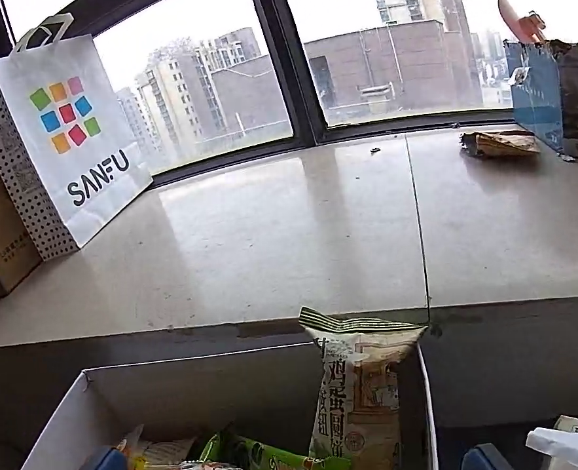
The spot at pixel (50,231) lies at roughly 25.1 inches from the camera.
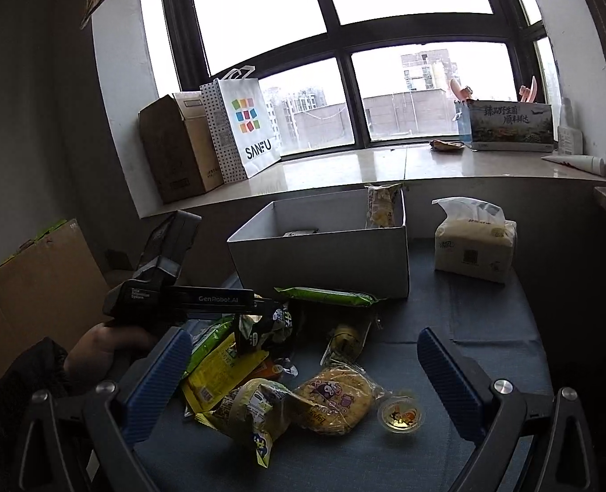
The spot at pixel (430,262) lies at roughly 18.2 inches from the camera.
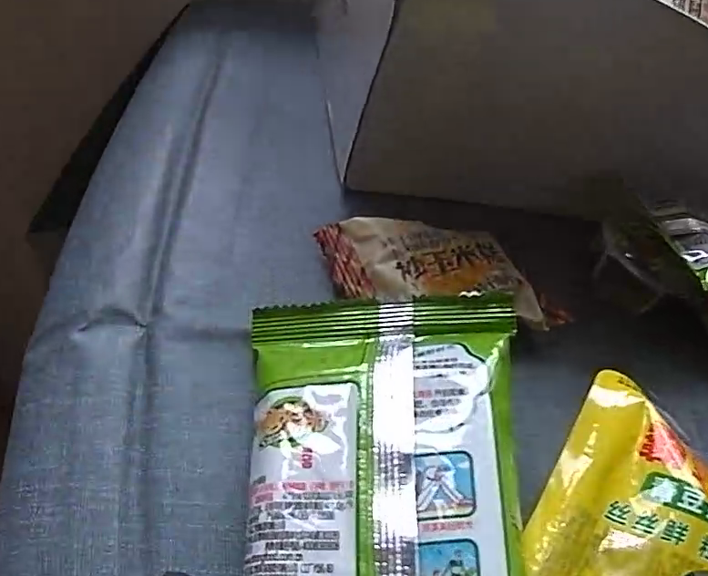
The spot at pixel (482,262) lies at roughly 7.7 inches from the camera.
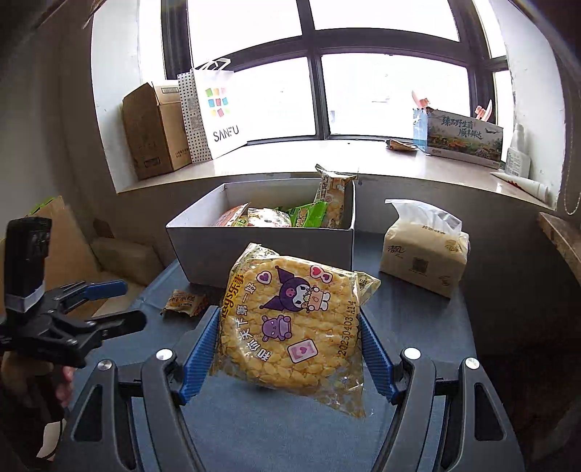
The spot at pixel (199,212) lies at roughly 16.2 inches from the camera.
